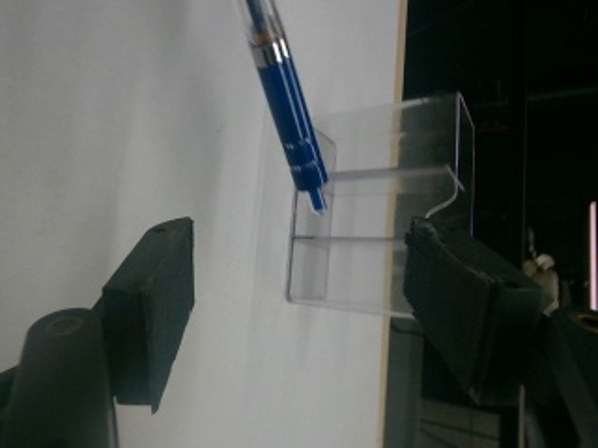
Query: Identify whichever of pixel (238, 252) and pixel (169, 66) lies farther from the camera. Use a full sentence.
Result: Between pixel (238, 252) and pixel (169, 66), the one lying at greater depth is pixel (238, 252).
Query: Identify whichever of pixel (462, 58) and pixel (367, 195) lies farther from the camera. Use a full sentence.
Result: Between pixel (462, 58) and pixel (367, 195), the one lying at greater depth is pixel (462, 58).
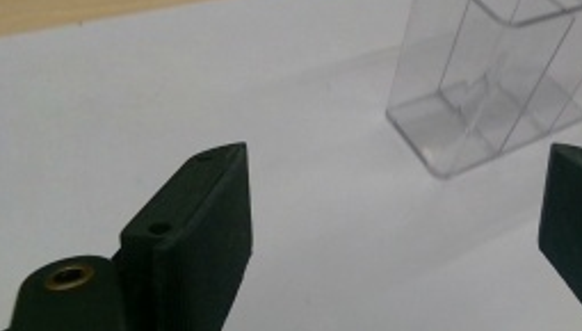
Query: Identify whichever of pixel (407, 284) and pixel (44, 78) lies farther from the camera. Use a full sentence.
Result: Between pixel (407, 284) and pixel (44, 78), the one lying at greater depth is pixel (44, 78).
Query: Identify whichever of pixel (28, 323) and pixel (322, 170) lies farther from the camera. Use a full sentence.
Result: Between pixel (28, 323) and pixel (322, 170), the one lying at greater depth is pixel (322, 170).
